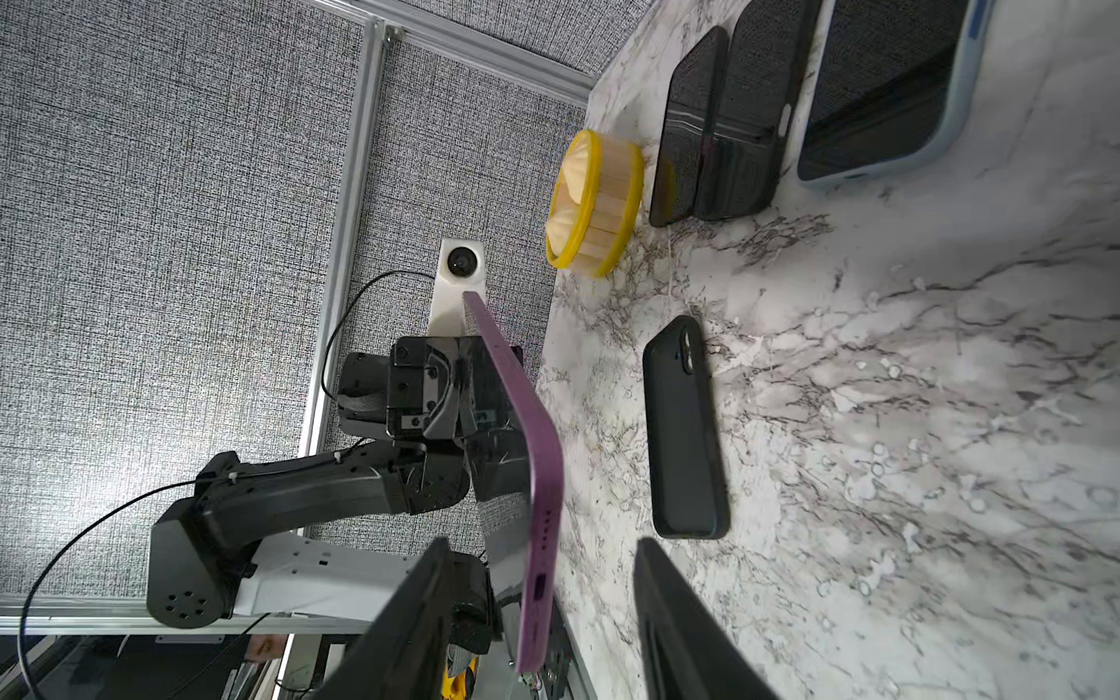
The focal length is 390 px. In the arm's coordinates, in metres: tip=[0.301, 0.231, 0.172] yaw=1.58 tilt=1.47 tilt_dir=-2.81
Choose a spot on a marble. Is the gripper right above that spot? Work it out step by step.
Marble: at (907, 307)
Spot straight below the gripper: (986, 604)
Error right in the picture ≈ 0.041 m (measured in the arm's xy plane; from this camera angle, the point appears left of the landing spot)
Error up in the picture ≈ 0.095 m
Picture right, in the arm's axes = (cos(yaw), sin(yaw)) = (cos(1.58), sin(1.58)) = (-0.009, 1.000)
Picture up, in the arm's axes = (-sin(yaw), cos(yaw)) = (-1.000, -0.009)
Move = error right × picture right + error up × picture up = 0.041 × (-0.009, 1.000) + 0.095 × (-1.000, -0.009) = (-0.095, 0.040) m
New position = tip + move = (0.301, 0.231) + (-0.095, 0.040) = (0.206, 0.271) m
Distance to move = √((-0.095)² + 0.040²) = 0.103 m
Lined up (within 0.02 m)? 0.103 ≥ 0.02, so no
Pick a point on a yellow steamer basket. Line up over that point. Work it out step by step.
Yellow steamer basket: at (597, 193)
Spot straight below the gripper: (986, 604)
Error right in the picture ≈ -0.080 m
Error up in the picture ≈ 0.377 m
Picture right, in the arm's axes = (cos(yaw), sin(yaw)) = (cos(1.58), sin(1.58)) = (-0.009, 1.000)
Picture up, in the arm's axes = (-sin(yaw), cos(yaw)) = (-1.000, -0.009)
Move = error right × picture right + error up × picture up = -0.080 × (-0.009, 1.000) + 0.377 × (-1.000, -0.009) = (-0.376, -0.083) m
New position = tip + move = (0.301, 0.231) + (-0.376, -0.083) = (-0.075, 0.148) m
Distance to move = √((-0.376)² + (-0.083)²) = 0.385 m
Lined up to begin with (within 0.02 m)? 0.385 ≥ 0.02, so no
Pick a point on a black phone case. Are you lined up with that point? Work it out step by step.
Black phone case: at (686, 462)
Spot straight below the gripper: (986, 604)
Error right in the picture ≈ -0.121 m
Error up in the picture ≈ 0.106 m
Picture right, in the arm's axes = (cos(yaw), sin(yaw)) = (cos(1.58), sin(1.58)) = (-0.009, 1.000)
Picture up, in the arm's axes = (-sin(yaw), cos(yaw)) = (-1.000, -0.009)
Move = error right × picture right + error up × picture up = -0.121 × (-0.009, 1.000) + 0.106 × (-1.000, -0.009) = (-0.105, -0.122) m
New position = tip + move = (0.301, 0.231) + (-0.105, -0.122) = (0.196, 0.109) m
Distance to move = √((-0.105)² + (-0.122)²) = 0.161 m
Lined up (within 0.02 m)? 0.161 ≥ 0.02, so no
